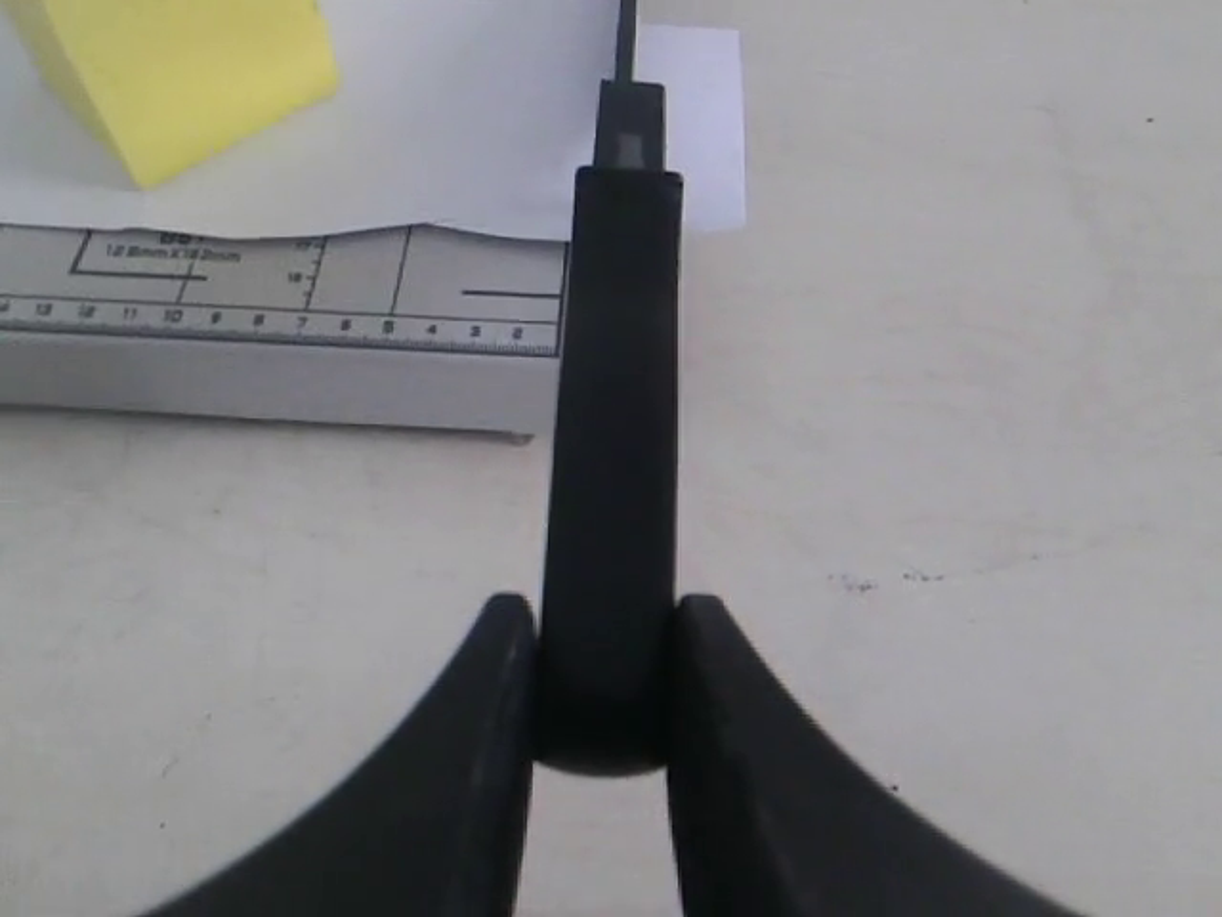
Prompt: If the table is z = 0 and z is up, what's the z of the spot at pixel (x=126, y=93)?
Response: about 6.4 cm

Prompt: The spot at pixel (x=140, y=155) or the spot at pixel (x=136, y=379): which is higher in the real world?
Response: the spot at pixel (x=140, y=155)

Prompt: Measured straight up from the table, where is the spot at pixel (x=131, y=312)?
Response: about 3.8 cm

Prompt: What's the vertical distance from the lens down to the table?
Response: about 21.9 cm

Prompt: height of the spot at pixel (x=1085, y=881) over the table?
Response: about 0.0 cm

